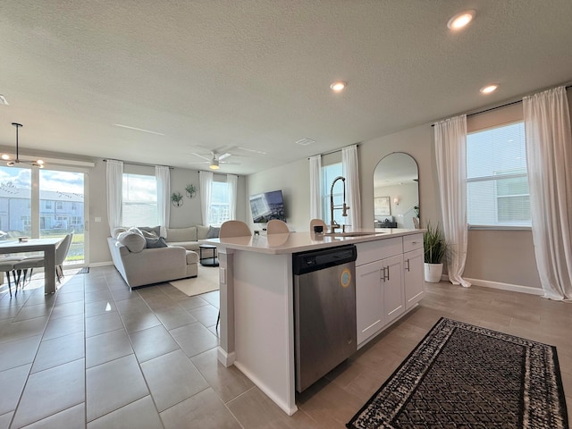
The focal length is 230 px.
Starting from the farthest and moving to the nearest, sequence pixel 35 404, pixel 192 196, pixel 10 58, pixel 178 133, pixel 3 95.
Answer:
1. pixel 192 196
2. pixel 178 133
3. pixel 3 95
4. pixel 10 58
5. pixel 35 404

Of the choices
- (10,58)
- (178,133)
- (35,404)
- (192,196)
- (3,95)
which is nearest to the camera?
(35,404)

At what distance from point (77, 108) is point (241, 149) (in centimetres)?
271

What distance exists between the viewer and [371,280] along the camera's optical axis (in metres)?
1.80

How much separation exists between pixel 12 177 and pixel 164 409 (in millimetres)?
6282

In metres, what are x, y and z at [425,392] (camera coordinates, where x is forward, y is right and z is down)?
(1.34, 0.83, 1.06)

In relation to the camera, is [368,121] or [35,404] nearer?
[35,404]

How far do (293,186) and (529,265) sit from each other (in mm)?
4738

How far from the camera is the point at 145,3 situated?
1.56m

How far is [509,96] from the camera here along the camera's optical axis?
2992 millimetres

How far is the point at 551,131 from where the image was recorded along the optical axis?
2756 millimetres

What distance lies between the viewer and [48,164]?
499cm

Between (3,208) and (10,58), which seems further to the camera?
(3,208)

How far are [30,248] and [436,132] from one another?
6.30m

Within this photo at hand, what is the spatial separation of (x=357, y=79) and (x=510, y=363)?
282cm

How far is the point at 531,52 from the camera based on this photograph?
2.14 m

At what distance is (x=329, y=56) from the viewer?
213cm

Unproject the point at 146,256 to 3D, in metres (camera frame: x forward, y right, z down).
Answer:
(3.56, -2.21, 0.66)

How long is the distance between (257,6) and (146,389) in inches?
106

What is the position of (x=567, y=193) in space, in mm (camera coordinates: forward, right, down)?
(2680, 3345, -249)

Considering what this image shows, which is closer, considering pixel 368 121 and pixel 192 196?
pixel 368 121

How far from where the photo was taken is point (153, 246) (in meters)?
3.80

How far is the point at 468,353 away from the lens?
1.72 metres
